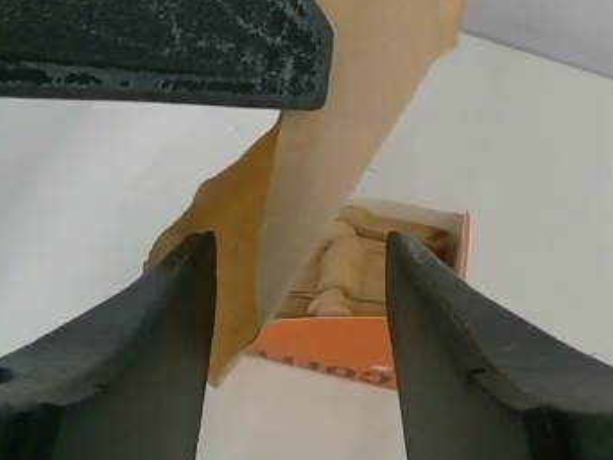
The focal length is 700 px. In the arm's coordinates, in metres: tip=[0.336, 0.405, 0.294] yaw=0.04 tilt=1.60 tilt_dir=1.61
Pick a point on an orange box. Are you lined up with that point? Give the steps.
Orange box: pixel (350, 349)
Going straight down, the gripper lands at: (298, 250)
Gap right in the image ~ 0.030 m
Gap up in the image ~ 0.078 m (measured in the arm's xy plane; from this camera angle, the point appears below the landing spot)
Image right, in the arm's axes = (cos(yaw), sin(yaw)) = (cos(0.04), sin(0.04)) = (0.999, 0.040)
Image up, in the arm's axes = (-sin(yaw), cos(yaw)) = (-0.040, 0.999)
Move = gap right * image right + gap up * image up = 0.030 * (0.999, 0.040) + 0.078 * (-0.040, 0.999) = (0.027, 0.079) m
Goal = tip + move = (0.336, 0.405) + (0.027, 0.079) = (0.363, 0.484) m
Distance to move = sqrt(0.027**2 + 0.079**2) = 0.083 m
Lined up (within 0.02 m)? 0.083 >= 0.02, so no
